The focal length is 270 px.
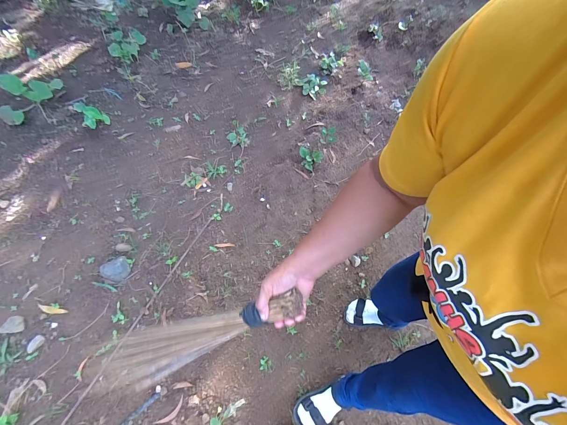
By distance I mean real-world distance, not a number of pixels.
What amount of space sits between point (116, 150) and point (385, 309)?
1659 millimetres

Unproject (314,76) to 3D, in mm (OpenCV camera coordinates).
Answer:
(221, -985, 1946)

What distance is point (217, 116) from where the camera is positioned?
6.103 feet

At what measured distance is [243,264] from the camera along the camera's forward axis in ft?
4.176

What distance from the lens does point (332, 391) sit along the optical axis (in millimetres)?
905

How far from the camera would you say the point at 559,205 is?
0.161 meters

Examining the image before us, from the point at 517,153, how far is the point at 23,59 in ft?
9.566

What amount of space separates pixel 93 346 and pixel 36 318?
0.281 metres

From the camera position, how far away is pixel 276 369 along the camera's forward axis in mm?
1002

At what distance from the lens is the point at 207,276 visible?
49.83 inches

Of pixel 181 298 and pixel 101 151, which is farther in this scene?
pixel 101 151

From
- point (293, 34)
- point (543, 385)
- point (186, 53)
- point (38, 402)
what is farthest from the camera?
point (293, 34)

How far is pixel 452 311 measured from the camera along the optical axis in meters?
0.252

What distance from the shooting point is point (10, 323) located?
1135mm

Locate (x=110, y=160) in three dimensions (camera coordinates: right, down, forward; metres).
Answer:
(-0.998, -0.301, 1.554)

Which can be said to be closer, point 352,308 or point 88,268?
point 352,308

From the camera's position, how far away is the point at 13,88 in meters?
1.517

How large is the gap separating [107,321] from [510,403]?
1.420m

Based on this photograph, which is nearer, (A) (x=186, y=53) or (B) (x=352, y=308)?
(B) (x=352, y=308)

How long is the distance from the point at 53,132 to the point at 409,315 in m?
2.090

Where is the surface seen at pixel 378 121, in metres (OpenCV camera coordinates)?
(0.607, -0.583, 1.716)

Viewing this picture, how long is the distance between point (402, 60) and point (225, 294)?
6.860ft

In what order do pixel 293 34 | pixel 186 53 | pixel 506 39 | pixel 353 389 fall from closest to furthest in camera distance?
pixel 506 39 → pixel 353 389 → pixel 186 53 → pixel 293 34
